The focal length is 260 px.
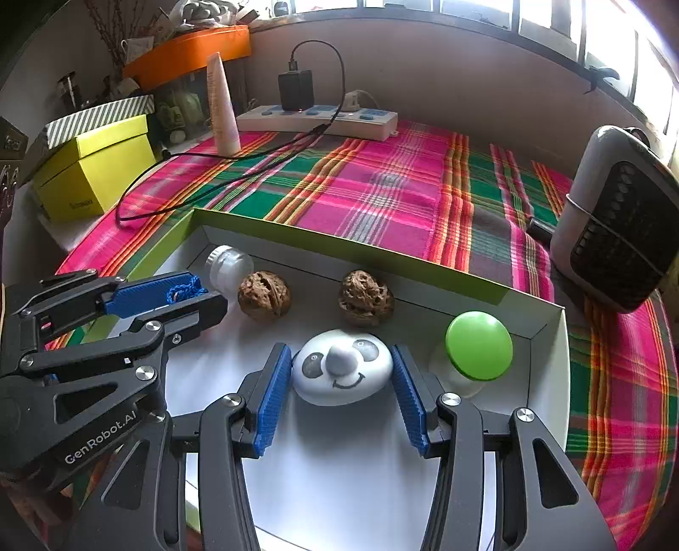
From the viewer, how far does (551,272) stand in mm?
156

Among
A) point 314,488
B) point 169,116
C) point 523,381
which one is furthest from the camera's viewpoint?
point 169,116

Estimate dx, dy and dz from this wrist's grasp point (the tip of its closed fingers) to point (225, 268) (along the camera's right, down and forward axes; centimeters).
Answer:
(-6.4, -4.5, 0.8)

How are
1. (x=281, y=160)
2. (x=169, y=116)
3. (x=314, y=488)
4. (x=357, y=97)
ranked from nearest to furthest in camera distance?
(x=314, y=488)
(x=281, y=160)
(x=357, y=97)
(x=169, y=116)

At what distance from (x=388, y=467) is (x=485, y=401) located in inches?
2.30

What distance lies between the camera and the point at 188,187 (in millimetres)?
251

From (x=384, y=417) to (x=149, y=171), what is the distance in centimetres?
44.2

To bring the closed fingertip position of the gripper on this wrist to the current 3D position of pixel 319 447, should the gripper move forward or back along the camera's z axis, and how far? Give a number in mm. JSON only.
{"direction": "back", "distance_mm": 29}

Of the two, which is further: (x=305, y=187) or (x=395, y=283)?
(x=305, y=187)

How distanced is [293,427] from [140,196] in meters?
0.332

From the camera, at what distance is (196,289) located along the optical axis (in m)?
0.134

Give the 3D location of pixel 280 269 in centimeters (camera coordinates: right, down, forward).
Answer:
(-3.6, -1.0, 16.4)

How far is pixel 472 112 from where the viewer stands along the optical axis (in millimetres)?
331

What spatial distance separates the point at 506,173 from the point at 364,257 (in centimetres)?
26.9

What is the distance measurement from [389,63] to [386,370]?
47.9cm

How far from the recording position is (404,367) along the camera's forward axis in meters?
0.098

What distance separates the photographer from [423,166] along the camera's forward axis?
0.253 m

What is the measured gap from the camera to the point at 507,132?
0.323 metres

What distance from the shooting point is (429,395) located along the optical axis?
0.257ft

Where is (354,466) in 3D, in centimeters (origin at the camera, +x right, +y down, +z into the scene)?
(0.7, 8.0, 9.5)

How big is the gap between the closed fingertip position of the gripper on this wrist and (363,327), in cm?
2.0

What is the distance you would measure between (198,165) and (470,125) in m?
0.436

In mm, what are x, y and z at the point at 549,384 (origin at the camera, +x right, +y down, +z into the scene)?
(104, 49, 89)

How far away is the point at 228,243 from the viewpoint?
172 mm

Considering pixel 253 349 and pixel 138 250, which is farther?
pixel 138 250

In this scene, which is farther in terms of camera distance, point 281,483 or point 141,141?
point 141,141

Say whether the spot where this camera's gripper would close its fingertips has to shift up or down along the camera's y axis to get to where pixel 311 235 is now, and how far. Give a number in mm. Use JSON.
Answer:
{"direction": "up", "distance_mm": 63}
